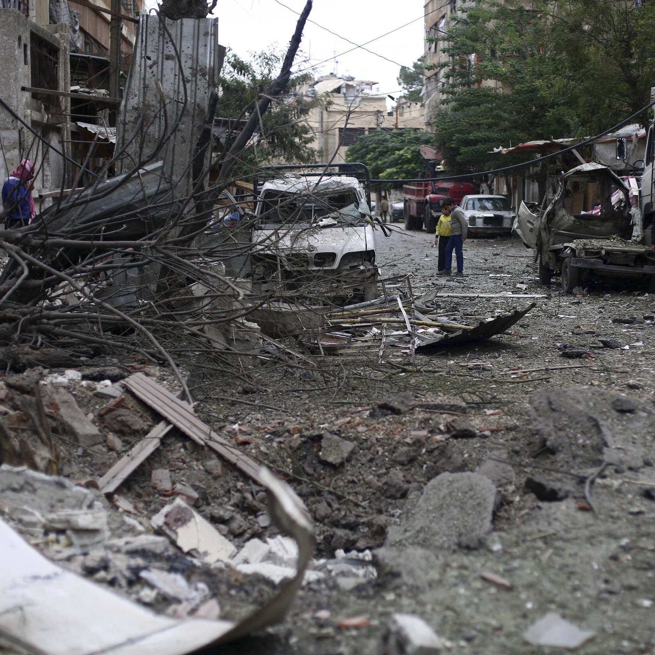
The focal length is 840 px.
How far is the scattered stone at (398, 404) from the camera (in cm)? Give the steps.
Edge pixels: (376, 406), (415, 400)
True size ~ 28.9 cm
Size in pixels = sqrt((415 - 376)**2 + (406 - 400)**2) = 39 px
Depth = focal length * true size / size in pixels = 840 * 28.9 / 39 = 622.5 cm
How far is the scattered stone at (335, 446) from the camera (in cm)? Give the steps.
Edge pixels: (322, 434), (355, 448)
True size ~ 22.6 cm
Size in pixels = sqrt((355 - 322)**2 + (448 - 434)**2) = 36 px
Depth = focal length * true size / size in pixels = 840 * 22.6 / 36 = 527.3 cm
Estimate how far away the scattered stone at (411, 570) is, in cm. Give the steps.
Edge pixels: (372, 553), (442, 569)
True size ~ 30.1 cm
Size in pixels = sqrt((442 - 372)**2 + (569 - 553)**2) = 72 px
Depth = focal length * true size / size in pixels = 840 * 30.1 / 72 = 351.2 cm
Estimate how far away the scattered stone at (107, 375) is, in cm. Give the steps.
Edge pixels: (81, 374), (128, 374)
True size ~ 33.0 cm
Size in pixels = 128 - 81 = 47 px
Depth = focal length * true size / size in pixels = 840 * 33.0 / 47 = 589.8 cm
